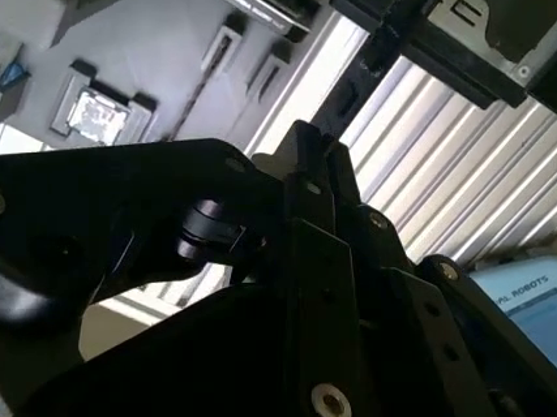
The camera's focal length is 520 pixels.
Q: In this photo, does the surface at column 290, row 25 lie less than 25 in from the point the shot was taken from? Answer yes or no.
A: Yes.
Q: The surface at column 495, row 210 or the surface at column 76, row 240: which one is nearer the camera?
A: The surface at column 76, row 240.
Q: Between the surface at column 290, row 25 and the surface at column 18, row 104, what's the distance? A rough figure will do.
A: 9 in.
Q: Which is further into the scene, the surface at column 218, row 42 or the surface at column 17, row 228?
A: The surface at column 218, row 42.
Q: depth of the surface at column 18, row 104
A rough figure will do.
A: 15 in.
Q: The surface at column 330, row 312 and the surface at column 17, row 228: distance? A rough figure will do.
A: 2 in.
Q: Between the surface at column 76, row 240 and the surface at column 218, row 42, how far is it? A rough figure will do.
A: 11 in.
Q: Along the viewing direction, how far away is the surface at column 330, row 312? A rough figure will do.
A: 3 in.
